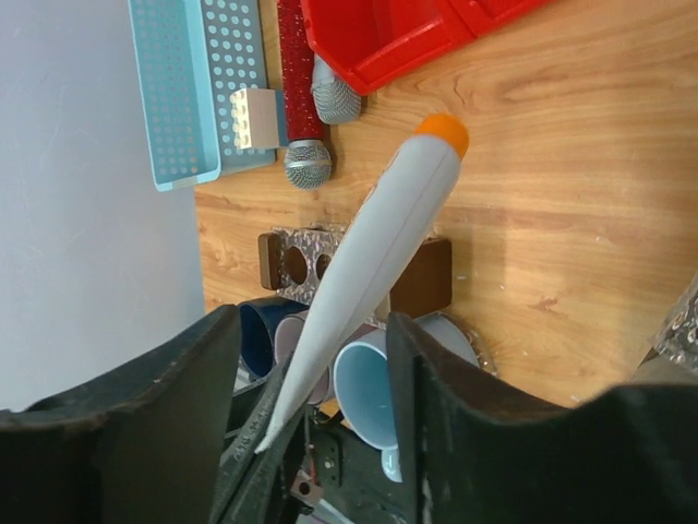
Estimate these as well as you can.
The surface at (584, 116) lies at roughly 313 millimetres from the camera.
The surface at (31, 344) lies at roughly 678 millimetres from the camera.
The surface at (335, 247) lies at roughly 416 millimetres from the camera.
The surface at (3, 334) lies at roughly 654 millimetres from the camera.
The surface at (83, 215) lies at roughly 703 millimetres from the camera.
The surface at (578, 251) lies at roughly 331 millimetres from the camera.
